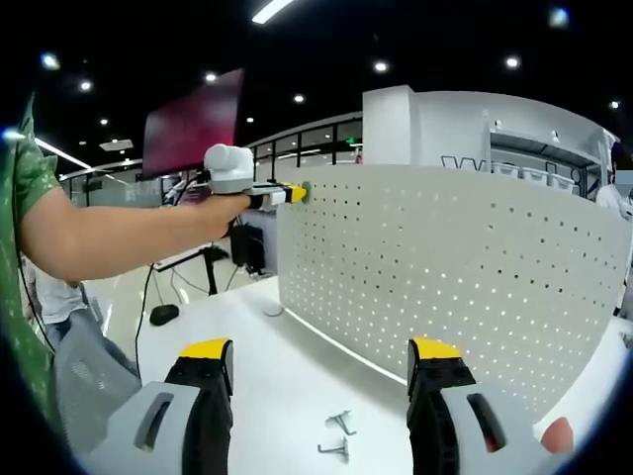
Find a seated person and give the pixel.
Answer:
[59, 308]

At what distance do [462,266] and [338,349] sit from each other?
1.017 feet

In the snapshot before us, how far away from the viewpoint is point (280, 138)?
4.758 meters

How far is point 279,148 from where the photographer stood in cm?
483.2

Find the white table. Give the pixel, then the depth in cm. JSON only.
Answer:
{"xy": [288, 387], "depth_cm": 31.1}

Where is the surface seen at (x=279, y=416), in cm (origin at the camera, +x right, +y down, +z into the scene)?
(-6.4, 27.3, 24.7)

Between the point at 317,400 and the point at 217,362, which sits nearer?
the point at 217,362

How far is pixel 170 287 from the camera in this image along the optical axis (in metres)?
2.100

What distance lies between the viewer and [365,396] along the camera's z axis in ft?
0.953

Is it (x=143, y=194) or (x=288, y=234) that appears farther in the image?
(x=143, y=194)

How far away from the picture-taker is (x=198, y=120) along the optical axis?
559 millimetres

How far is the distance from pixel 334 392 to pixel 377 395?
76mm

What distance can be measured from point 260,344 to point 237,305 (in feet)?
0.625

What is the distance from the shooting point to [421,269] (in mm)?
269

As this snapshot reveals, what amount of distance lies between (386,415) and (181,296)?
2402 millimetres

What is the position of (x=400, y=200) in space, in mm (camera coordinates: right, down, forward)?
(113, -63, 275)

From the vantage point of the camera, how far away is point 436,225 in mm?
243

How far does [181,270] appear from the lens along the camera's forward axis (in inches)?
101.95

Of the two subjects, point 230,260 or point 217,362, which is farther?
point 230,260
